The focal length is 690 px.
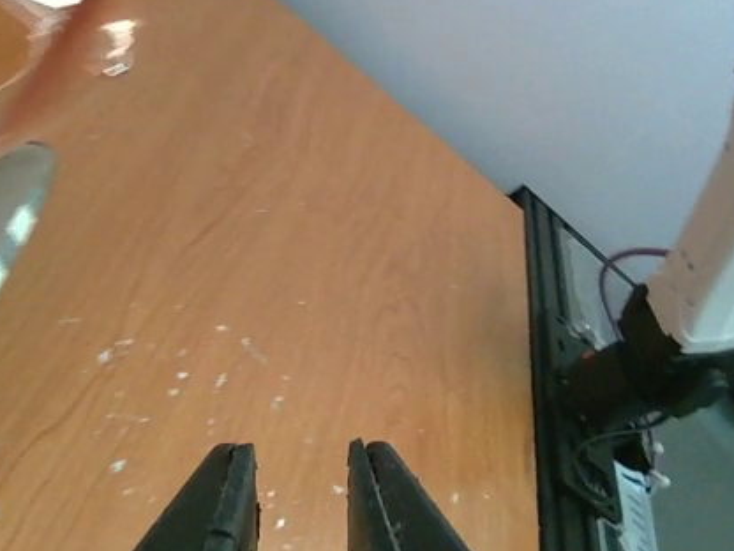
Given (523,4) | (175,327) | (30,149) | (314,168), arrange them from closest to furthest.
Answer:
(30,149) < (175,327) < (314,168) < (523,4)

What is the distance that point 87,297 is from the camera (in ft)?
1.146

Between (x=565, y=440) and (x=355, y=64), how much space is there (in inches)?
18.16

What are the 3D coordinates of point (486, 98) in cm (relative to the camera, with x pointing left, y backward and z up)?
(-13.4, -79.6, 20.3)

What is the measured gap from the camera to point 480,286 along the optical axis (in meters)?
0.651

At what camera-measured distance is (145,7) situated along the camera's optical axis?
53.0 centimetres

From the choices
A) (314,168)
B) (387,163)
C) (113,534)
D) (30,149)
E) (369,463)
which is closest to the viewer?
(369,463)

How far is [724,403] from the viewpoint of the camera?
2.949ft

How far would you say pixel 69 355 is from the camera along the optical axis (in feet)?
1.066

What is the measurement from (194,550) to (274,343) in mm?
364

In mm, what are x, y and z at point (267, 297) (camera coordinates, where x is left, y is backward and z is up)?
(65, -445, -14)

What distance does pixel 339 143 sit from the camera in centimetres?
62.0

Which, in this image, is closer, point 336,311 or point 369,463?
point 369,463

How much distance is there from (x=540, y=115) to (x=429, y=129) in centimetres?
13.1

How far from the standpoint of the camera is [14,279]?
32.5cm

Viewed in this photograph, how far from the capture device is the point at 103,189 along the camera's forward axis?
397 millimetres

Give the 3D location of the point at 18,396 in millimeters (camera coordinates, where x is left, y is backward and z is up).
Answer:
(156, -297, -54)

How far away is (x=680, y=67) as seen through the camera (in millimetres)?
750

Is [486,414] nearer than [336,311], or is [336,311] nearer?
[336,311]

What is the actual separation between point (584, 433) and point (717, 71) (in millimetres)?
419

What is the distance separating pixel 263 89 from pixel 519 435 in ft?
1.153

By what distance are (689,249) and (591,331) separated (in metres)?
0.294

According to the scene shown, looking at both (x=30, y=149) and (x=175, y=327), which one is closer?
(x=30, y=149)
